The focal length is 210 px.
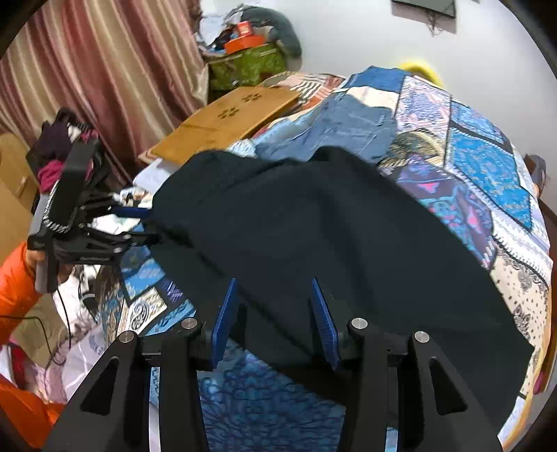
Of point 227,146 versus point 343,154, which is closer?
point 343,154

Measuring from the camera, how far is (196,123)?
663 mm

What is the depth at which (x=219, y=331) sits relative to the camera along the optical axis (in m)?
0.071

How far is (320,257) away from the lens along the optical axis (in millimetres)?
163

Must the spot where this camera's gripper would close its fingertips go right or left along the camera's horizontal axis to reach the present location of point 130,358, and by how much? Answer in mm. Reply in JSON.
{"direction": "left", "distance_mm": 48}

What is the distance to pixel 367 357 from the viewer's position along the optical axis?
53 mm

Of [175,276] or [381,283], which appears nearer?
[381,283]

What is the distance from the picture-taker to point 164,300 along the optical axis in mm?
169

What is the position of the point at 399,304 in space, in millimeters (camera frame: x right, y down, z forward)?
(90, 52, 125)

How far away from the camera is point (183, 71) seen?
1.159 metres

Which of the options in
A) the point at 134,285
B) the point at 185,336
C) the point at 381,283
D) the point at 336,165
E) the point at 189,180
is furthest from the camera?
the point at 189,180

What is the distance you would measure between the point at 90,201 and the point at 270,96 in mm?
705

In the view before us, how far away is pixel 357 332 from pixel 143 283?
0.204 metres

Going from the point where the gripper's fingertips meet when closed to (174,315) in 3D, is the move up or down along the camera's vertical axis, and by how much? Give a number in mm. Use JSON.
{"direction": "down", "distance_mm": 34}

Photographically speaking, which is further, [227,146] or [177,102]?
[177,102]

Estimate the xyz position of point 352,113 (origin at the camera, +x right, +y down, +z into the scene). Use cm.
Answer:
(19.9, -28.8, 44.4)

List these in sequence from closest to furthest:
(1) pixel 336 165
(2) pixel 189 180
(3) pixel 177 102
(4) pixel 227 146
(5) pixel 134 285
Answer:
(5) pixel 134 285
(1) pixel 336 165
(2) pixel 189 180
(4) pixel 227 146
(3) pixel 177 102

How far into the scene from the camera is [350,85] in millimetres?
560

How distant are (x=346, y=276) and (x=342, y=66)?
1.627 metres

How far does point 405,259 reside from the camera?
14.6 cm

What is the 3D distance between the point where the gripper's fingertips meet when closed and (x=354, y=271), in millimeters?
63

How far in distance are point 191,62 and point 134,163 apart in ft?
2.852

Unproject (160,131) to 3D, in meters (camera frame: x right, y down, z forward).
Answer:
(-0.784, -0.706, 1.258)

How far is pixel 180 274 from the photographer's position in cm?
19.0

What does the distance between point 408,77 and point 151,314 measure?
855 millimetres

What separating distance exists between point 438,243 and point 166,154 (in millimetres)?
699

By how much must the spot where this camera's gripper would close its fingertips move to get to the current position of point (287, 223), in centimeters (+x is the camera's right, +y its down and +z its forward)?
(1.3, -4.3, 6.5)
